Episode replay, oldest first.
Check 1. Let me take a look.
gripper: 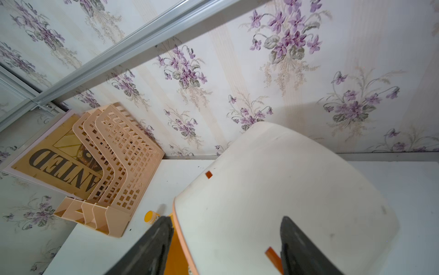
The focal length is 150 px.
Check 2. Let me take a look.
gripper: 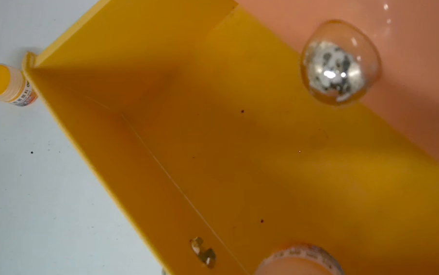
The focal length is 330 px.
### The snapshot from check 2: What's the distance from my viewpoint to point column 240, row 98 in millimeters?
Approximately 212 mm.

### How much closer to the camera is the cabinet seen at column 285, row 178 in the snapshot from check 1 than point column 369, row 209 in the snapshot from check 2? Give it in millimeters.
27 mm.

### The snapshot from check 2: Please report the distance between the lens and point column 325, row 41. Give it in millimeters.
Approximately 89 mm.

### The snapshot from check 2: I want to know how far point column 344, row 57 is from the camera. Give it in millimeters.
Approximately 86 mm.

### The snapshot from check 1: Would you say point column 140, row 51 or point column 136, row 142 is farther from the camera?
Point column 136, row 142.

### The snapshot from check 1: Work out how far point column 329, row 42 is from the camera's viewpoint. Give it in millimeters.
Approximately 252 mm.

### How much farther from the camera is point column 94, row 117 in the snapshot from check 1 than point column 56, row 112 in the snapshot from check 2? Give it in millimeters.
380 mm.

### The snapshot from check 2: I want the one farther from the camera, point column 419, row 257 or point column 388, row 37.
Point column 419, row 257.

